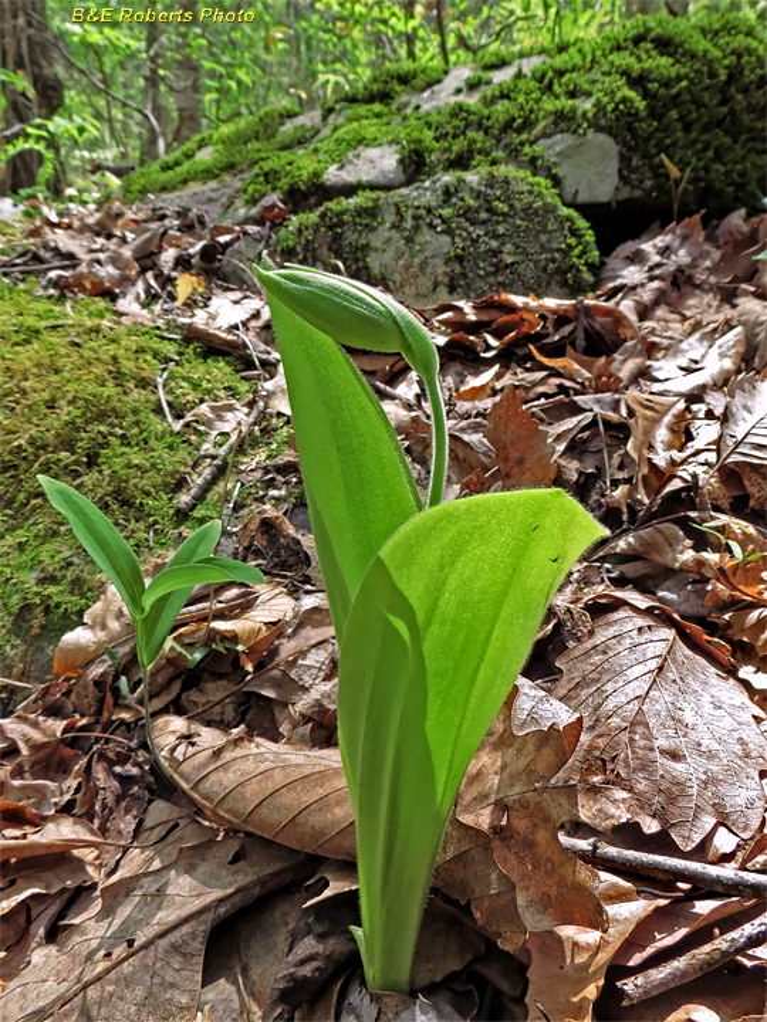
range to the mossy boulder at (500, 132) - 1306 millimeters
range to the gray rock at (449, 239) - 1183 millimeters
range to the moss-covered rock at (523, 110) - 1290 millimeters
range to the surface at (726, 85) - 1283 millimeters
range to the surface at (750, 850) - 484 millimeters
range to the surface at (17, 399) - 870 millimeters
